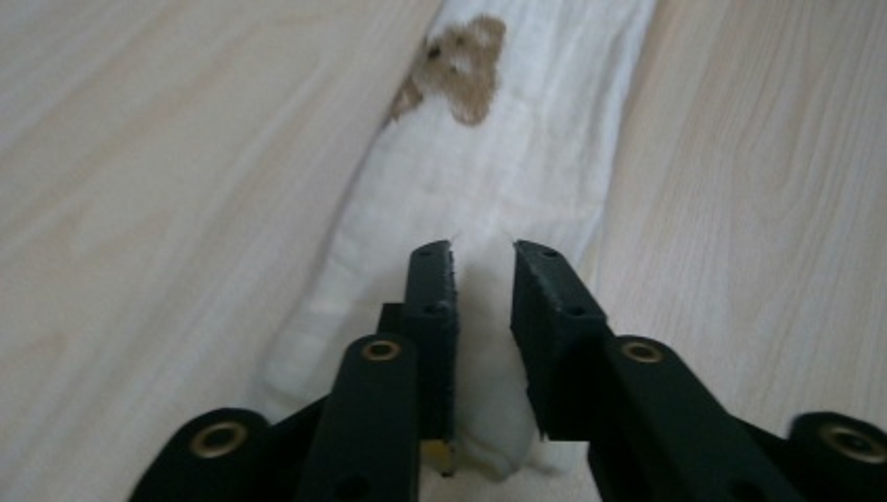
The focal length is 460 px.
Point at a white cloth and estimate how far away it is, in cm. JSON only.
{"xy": [496, 183], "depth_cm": 13.4}
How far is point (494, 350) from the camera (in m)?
0.109
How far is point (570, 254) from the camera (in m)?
0.127
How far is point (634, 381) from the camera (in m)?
0.063
